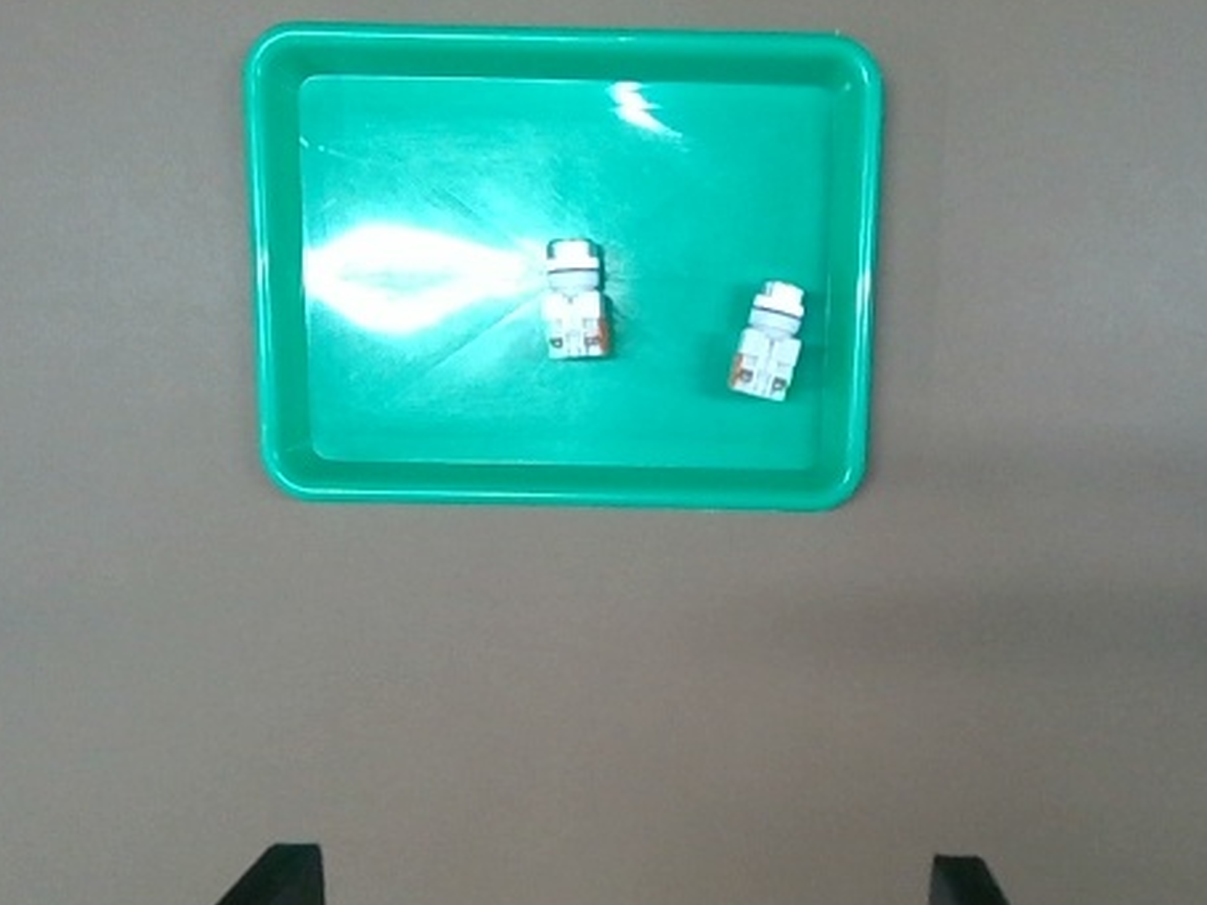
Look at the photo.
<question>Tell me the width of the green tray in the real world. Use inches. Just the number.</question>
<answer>13</answer>
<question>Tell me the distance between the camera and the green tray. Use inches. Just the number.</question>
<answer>22</answer>
